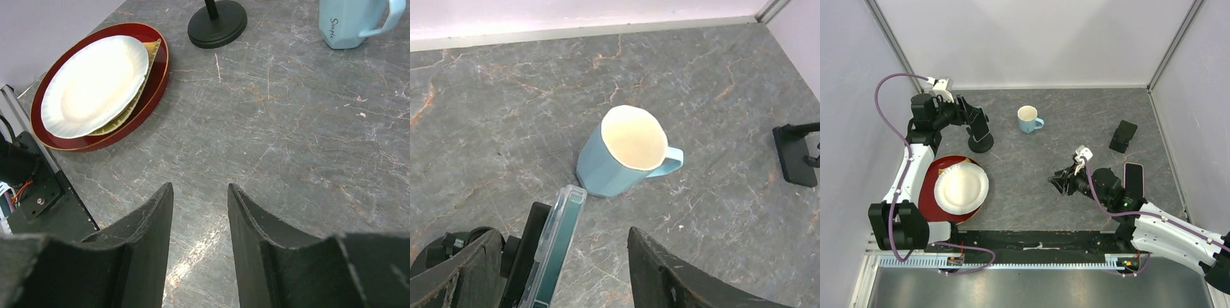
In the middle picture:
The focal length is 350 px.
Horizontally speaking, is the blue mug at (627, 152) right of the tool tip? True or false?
true
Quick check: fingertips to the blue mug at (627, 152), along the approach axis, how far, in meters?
0.192 m
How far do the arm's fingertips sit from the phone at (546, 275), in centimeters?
2.0 cm
